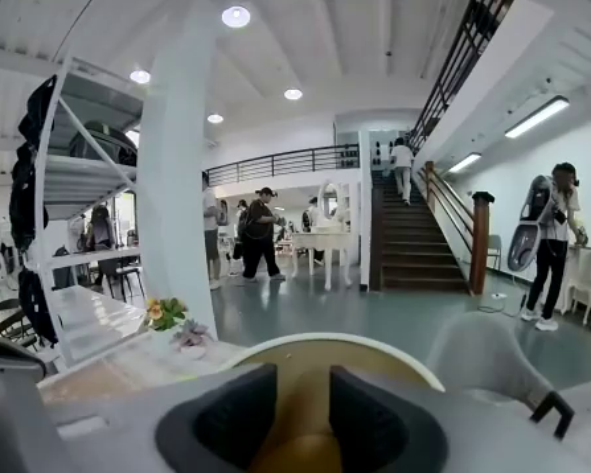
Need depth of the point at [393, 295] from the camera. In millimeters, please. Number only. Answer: 2150
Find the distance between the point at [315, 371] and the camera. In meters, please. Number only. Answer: 0.185
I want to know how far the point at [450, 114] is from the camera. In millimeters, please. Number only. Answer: 2453
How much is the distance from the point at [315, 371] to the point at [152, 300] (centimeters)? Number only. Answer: 46.0
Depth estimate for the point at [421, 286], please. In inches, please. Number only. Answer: 90.2
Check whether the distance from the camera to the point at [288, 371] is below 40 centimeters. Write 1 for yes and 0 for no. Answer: 1
